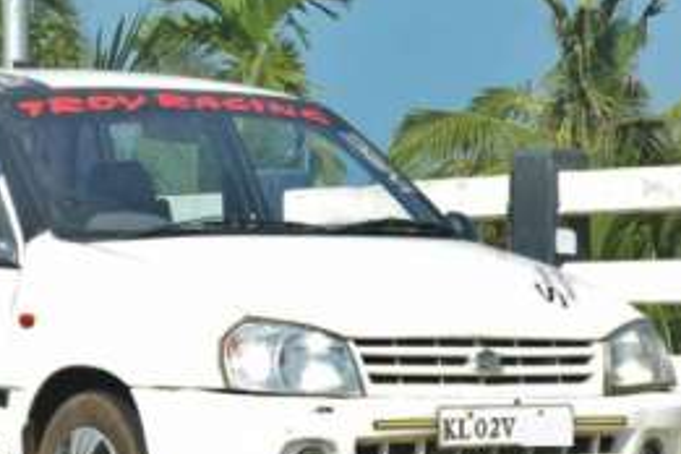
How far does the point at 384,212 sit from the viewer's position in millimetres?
11886

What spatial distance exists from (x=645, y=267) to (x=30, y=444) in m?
6.16

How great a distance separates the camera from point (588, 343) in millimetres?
10909

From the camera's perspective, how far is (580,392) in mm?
10868

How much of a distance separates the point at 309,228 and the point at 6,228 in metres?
0.96

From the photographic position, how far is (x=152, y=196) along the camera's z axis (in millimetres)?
11293

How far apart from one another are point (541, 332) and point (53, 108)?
1924mm

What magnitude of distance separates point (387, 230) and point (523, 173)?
239 inches

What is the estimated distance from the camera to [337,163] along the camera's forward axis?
12.1 metres

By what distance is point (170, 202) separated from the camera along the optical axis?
37.1ft

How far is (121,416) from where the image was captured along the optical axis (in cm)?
1064

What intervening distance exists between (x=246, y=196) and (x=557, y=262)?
5858 mm

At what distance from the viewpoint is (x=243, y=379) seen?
10.4 metres

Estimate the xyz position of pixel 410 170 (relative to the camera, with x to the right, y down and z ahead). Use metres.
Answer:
(0.63, -0.50, 32.10)

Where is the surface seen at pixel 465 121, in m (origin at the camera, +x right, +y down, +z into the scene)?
(1.21, -1.02, 34.82)

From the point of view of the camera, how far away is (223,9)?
42440 mm

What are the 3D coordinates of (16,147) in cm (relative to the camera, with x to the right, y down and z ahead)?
(-104, -26, 1148)

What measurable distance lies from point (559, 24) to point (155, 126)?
16.3m

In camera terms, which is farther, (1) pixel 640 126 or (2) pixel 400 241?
(1) pixel 640 126
